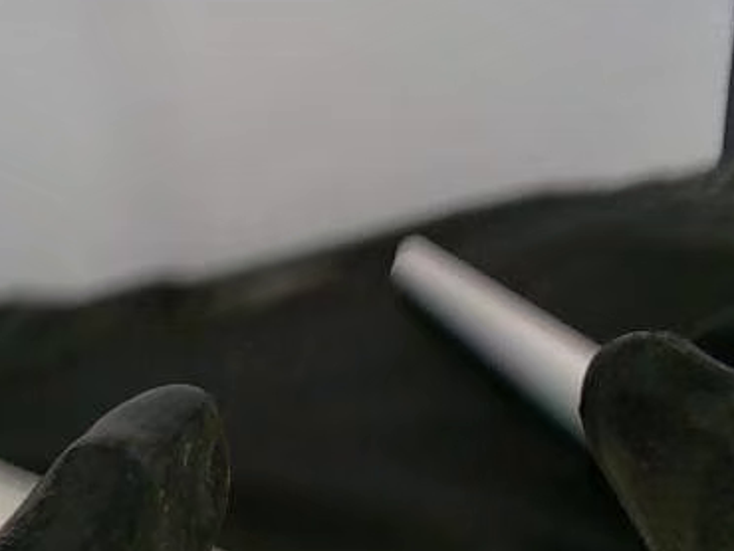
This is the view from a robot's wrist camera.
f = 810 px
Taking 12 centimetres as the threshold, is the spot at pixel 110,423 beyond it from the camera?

no

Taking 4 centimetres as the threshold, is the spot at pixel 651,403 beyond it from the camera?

yes

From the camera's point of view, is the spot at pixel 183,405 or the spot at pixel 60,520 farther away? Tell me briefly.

I think the spot at pixel 183,405.

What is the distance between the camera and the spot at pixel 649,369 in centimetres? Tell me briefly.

Close to 9.4 centimetres.

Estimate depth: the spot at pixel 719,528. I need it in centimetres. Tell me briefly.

7.5 centimetres or so.

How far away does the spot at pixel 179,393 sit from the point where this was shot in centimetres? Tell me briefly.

Approximately 9.4 centimetres.

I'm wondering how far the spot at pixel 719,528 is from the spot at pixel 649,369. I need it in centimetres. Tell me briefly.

~2.3 centimetres

